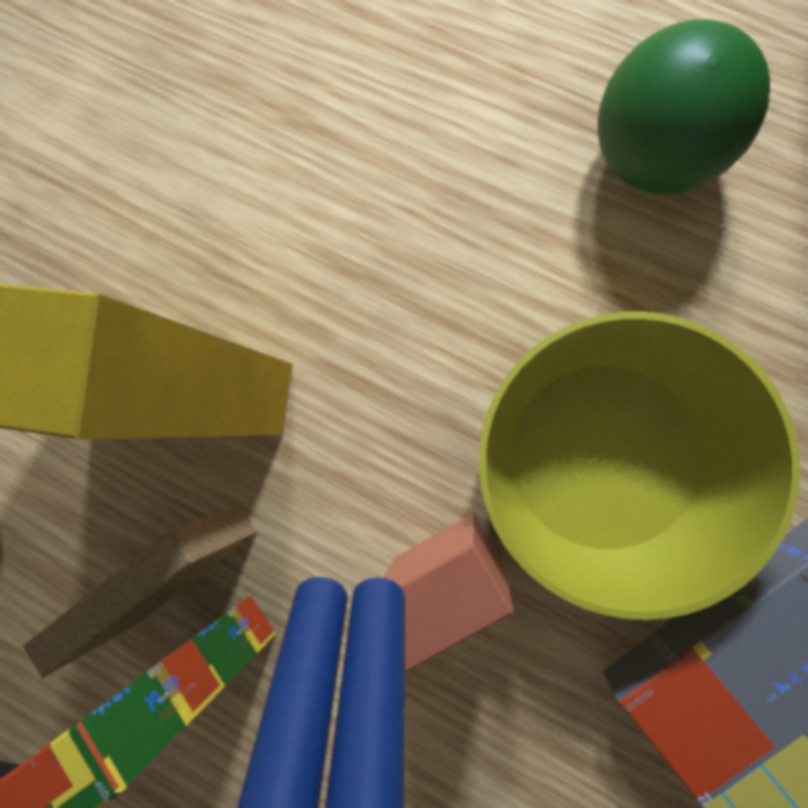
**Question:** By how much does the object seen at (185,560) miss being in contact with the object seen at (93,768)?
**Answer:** ~20 mm.

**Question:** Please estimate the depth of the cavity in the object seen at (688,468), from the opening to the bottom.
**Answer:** ~41 mm.

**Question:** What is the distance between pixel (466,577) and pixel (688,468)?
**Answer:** ~113 mm.

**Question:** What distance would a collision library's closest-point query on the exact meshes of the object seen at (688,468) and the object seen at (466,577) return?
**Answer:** ~7 mm.

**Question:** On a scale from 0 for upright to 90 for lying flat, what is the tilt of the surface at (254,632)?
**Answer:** ~0°.

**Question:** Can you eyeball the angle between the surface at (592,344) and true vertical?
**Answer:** ~20°.

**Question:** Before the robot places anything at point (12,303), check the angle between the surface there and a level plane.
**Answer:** ~0°.

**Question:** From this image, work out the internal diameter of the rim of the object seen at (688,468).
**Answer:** ~99 mm.

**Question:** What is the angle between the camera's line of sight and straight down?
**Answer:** ~8°.

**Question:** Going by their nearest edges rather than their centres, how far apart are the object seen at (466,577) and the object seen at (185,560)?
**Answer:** ~64 mm.

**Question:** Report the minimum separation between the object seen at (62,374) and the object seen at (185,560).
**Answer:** ~35 mm.

